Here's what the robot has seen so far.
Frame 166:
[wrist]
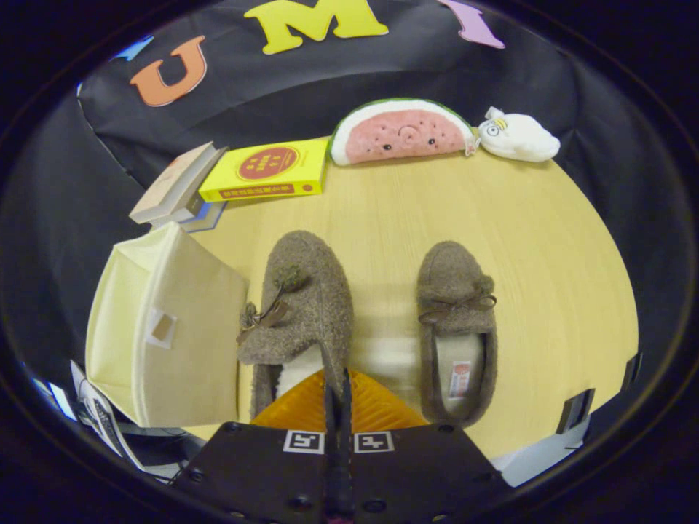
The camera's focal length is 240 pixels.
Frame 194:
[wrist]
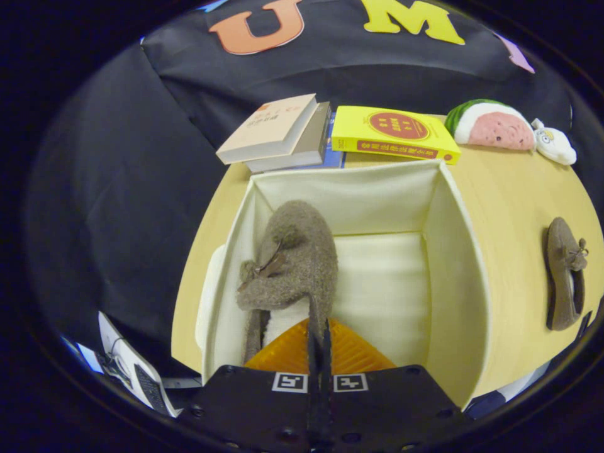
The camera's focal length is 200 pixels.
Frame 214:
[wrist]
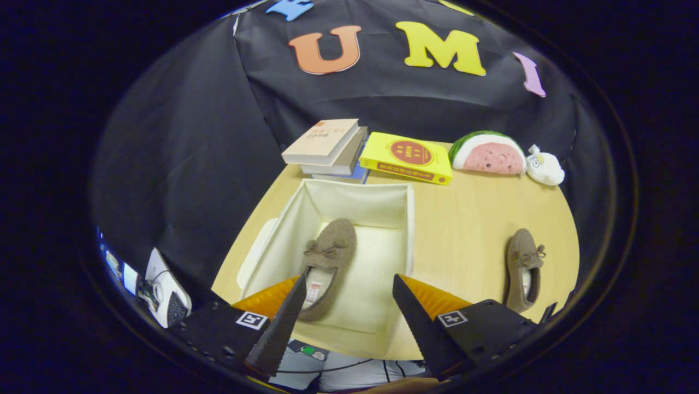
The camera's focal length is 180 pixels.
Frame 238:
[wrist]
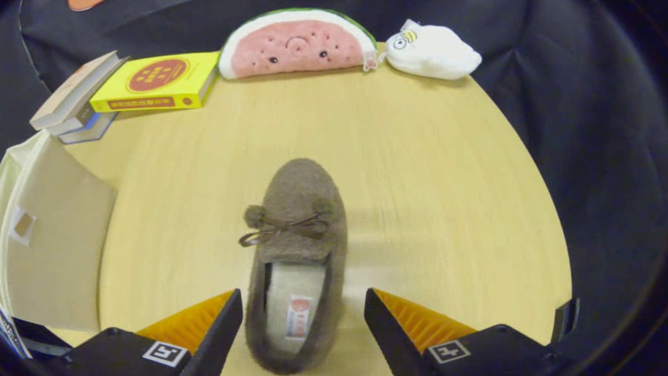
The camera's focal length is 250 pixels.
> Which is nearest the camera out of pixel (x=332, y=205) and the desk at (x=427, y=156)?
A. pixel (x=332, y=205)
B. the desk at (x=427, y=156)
A
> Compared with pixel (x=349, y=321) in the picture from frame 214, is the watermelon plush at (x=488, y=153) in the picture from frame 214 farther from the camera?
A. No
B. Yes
B
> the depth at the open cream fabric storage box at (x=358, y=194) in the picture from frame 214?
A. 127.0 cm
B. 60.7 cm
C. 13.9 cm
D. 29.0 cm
D
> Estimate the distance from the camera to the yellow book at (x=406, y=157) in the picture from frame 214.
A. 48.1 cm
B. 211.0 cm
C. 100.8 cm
A
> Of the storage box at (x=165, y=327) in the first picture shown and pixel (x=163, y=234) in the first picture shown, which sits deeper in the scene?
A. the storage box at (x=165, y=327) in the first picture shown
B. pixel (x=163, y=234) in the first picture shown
B
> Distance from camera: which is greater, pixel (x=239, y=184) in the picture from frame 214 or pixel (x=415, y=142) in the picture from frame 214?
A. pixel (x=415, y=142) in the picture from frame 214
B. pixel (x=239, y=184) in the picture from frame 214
B
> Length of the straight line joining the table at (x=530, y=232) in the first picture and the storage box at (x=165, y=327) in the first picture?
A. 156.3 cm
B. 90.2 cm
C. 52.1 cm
C
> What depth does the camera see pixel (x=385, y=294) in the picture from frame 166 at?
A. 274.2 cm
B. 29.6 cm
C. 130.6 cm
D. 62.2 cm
B
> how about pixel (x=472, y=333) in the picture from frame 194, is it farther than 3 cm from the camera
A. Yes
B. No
A
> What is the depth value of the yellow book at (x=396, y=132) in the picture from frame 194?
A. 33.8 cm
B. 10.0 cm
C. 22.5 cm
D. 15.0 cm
A
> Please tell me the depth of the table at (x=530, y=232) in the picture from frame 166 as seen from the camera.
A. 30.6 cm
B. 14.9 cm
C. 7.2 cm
A
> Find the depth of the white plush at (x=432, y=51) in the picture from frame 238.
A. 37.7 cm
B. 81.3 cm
A
